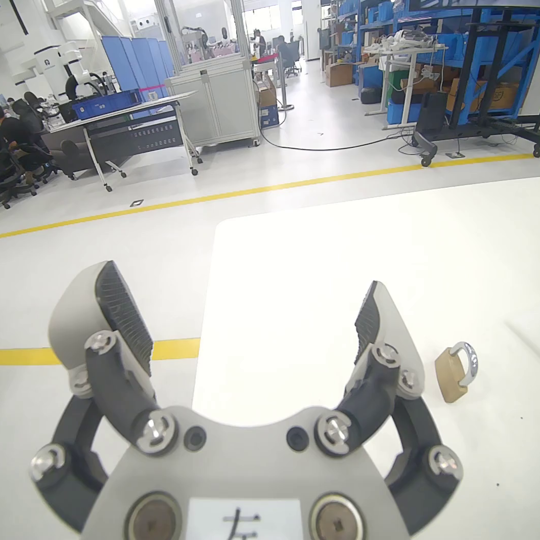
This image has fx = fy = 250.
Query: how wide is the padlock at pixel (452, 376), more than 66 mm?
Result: No.
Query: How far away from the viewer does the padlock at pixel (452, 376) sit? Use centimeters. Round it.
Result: 24 cm.
